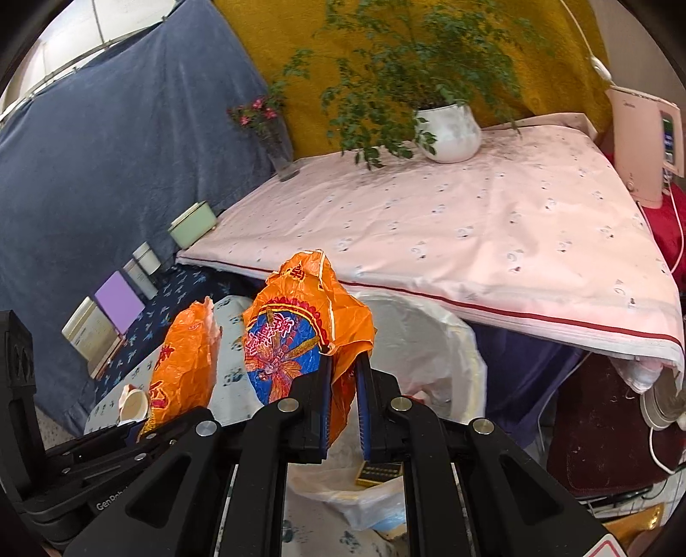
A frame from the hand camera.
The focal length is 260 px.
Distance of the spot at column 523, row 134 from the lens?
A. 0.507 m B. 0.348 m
A.
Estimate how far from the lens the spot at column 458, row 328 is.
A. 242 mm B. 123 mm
A.
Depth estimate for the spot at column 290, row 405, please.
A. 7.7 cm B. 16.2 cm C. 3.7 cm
A.
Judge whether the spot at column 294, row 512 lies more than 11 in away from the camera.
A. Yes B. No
B.
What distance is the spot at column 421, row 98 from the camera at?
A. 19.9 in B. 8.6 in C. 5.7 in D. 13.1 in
A.
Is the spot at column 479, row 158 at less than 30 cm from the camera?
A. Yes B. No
B.
